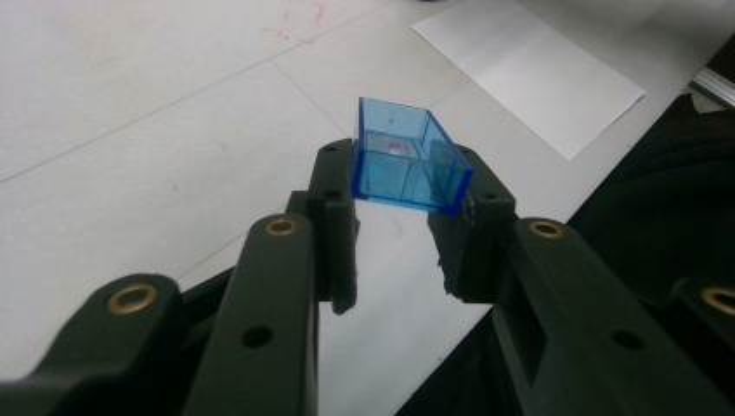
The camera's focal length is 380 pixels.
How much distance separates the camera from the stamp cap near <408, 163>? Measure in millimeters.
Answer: Looks like 89 millimeters.
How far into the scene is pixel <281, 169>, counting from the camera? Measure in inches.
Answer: 8.1 inches from the camera.
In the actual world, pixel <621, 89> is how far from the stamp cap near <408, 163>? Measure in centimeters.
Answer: It comes to 27.6 centimeters.
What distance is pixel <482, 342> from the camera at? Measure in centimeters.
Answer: Approximately 18.0 centimeters.
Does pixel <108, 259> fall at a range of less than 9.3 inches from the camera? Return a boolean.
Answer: true
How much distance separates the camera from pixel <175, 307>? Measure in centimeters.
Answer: Around 6.2 centimeters.
